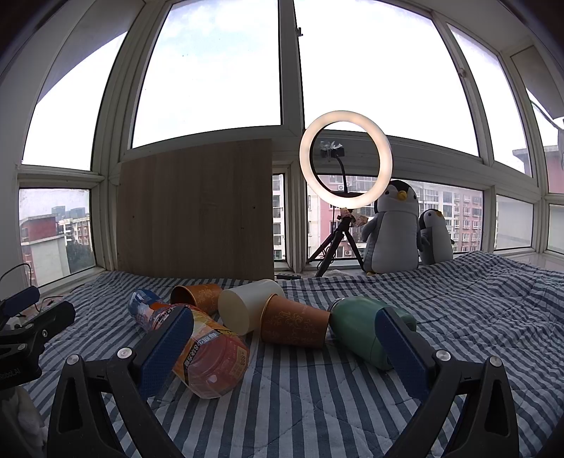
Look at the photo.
What's the distance from my viewpoint to the point at (140, 228)?
A. 6.4 inches B. 9.9 inches C. 15.2 inches D. 23.3 inches
=> D
Based on this photo, what's the distance between the point at (118, 345) and the point at (279, 65)?
A. 6.4 inches B. 19.9 inches C. 11.2 inches D. 35.1 inches
=> D
Depth reading at the point at (104, 305)?
A. 9.3 inches B. 13.9 inches C. 20.7 inches
=> B
Q: distance between the point at (110, 273) and the point at (140, 228)?
A. 7.4 inches B. 14.5 inches C. 28.2 inches
=> A
distance camera the point at (337, 395)
A. 7.2 inches B. 13.9 inches
=> A
If you stretched a string from the point at (104, 305) straight to the point at (337, 395), how long would it be?
A. 19.4 inches B. 9.1 inches
=> A
